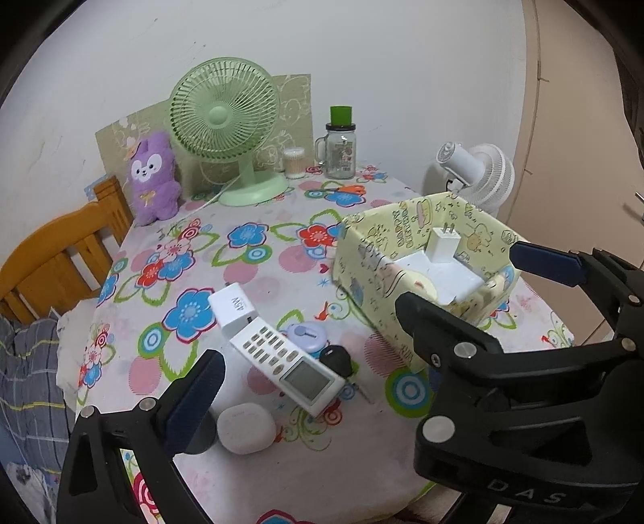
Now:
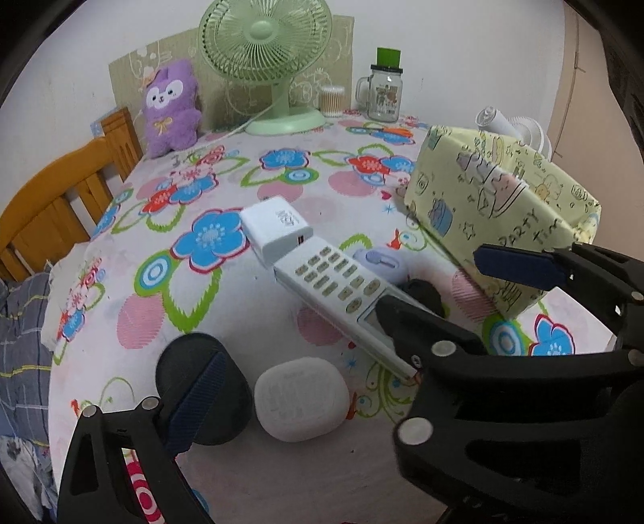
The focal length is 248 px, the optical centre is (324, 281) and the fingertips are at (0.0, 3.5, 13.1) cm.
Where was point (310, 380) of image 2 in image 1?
[247, 418]
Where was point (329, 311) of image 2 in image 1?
[262, 373]
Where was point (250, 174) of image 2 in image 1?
[219, 253]
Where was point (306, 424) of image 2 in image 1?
[247, 444]
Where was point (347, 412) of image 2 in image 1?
[274, 438]
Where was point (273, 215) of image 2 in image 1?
[229, 301]
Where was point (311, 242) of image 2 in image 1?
[255, 322]
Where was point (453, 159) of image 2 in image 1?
[356, 249]
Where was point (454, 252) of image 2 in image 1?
[371, 318]
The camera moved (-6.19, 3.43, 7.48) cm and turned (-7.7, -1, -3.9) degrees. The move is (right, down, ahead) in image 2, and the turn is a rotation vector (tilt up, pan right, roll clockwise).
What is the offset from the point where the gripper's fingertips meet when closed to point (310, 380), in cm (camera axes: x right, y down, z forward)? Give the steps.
Match in image 1: (247, 418)
Lens distortion: too large to triangulate
Depth ~ 12.5 cm
Right of the camera ~ -0.8 cm
Down from the camera ~ 5.3 cm
From the fingertips = (right, down, depth) - fingertips = (-0.8, 5.3, 12.5) - (0.0, 3.5, 13.1) = (-0.8, 1.8, -0.6) cm
Would the fingertips close on that exact spot? maybe
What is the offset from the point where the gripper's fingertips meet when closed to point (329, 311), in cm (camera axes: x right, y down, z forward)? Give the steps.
Match in image 1: (262, 373)
Lens distortion: too large to triangulate
Depth ~ 15.2 cm
Right of the camera = (x - centre x) * depth / focal length = (329 - 324) * 15.2 / 248 = 0.3 cm
Down from the camera = (y - centre y) * depth / focal length = (311 - 281) * 15.2 / 248 = 1.8 cm
From the fingertips = (right, down, depth) - fingertips = (0.3, 1.8, 15.2) - (0.0, 3.5, 13.1) = (0.3, -1.7, 2.1) cm
Would the fingertips close on that exact spot? no
